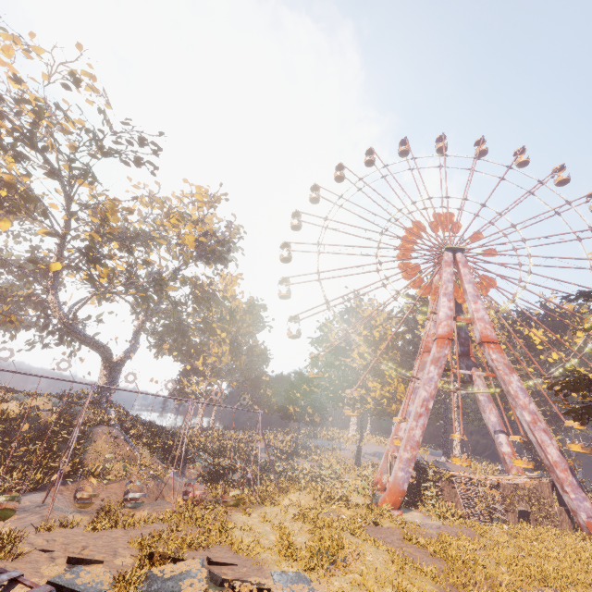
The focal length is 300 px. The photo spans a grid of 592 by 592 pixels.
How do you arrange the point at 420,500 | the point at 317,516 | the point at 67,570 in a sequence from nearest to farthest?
the point at 67,570 < the point at 317,516 < the point at 420,500

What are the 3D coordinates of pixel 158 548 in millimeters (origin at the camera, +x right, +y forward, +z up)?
(-5757, 12406, -10565)

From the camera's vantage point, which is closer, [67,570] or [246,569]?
[67,570]

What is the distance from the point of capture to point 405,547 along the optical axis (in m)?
16.1

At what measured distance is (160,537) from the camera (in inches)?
524

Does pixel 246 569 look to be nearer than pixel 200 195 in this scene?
Yes

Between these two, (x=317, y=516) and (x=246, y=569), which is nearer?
(x=246, y=569)

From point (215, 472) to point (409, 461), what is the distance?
1823 centimetres

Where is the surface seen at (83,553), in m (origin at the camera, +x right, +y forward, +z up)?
(-8.07, 11.26, -9.80)

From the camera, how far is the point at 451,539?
17.5 metres

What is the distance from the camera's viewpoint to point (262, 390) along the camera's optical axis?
58031 millimetres

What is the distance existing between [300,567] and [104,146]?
26.2 m

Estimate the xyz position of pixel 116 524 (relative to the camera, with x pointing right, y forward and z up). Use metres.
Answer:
(-8.53, 14.04, -10.86)

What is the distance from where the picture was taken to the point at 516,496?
997 inches

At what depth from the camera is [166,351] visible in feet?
189

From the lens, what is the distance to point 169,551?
38.1ft

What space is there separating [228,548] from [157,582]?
4330 mm

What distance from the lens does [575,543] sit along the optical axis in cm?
2084

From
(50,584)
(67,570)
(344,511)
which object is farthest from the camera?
(344,511)

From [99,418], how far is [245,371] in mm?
36665

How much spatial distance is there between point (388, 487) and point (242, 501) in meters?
12.4

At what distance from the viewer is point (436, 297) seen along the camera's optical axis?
120ft

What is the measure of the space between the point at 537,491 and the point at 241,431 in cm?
4903
